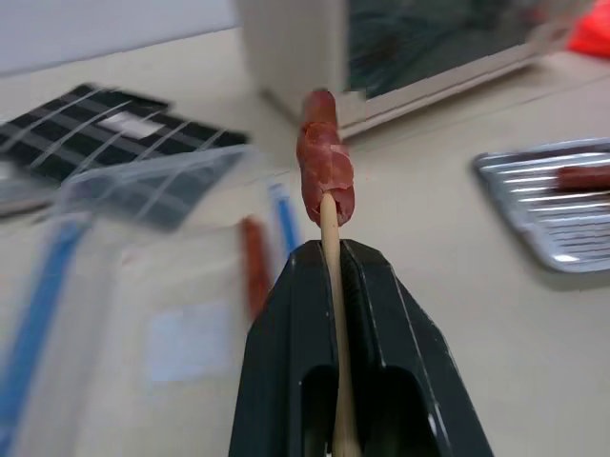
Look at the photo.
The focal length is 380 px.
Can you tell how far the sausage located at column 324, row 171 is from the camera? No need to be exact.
5 inches
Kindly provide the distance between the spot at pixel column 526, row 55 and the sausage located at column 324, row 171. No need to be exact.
16 inches
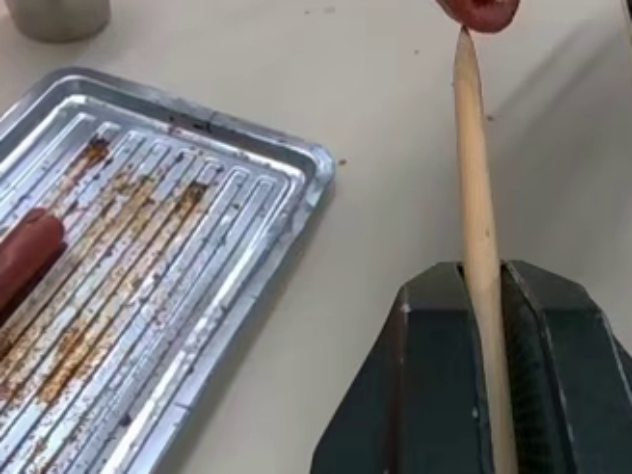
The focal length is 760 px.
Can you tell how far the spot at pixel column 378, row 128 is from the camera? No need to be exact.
14 inches
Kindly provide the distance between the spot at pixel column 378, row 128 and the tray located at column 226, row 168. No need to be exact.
3 inches
